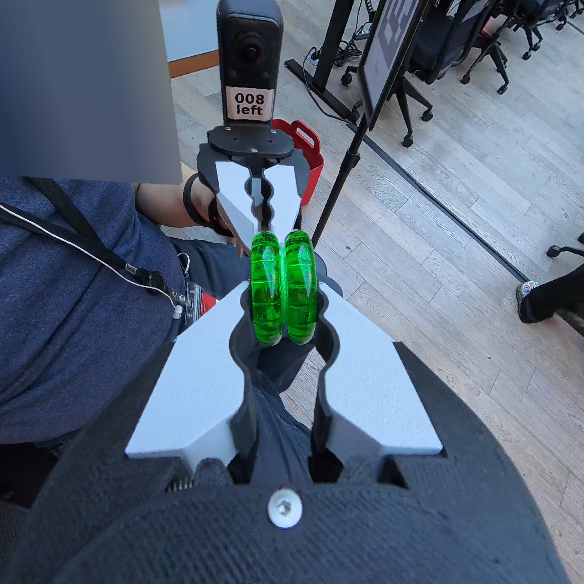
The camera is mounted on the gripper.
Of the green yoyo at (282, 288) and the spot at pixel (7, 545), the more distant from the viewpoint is the spot at pixel (7, 545).
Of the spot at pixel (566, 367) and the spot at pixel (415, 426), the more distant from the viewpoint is the spot at pixel (566, 367).
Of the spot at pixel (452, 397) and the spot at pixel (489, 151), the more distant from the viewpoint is the spot at pixel (489, 151).
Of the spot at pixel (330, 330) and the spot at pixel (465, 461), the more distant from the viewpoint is the spot at pixel (330, 330).
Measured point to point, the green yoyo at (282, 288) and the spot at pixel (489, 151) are 2.737 metres apart.
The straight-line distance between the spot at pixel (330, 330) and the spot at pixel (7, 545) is 0.465 metres.
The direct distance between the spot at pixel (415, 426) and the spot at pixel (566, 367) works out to 2.012 metres.
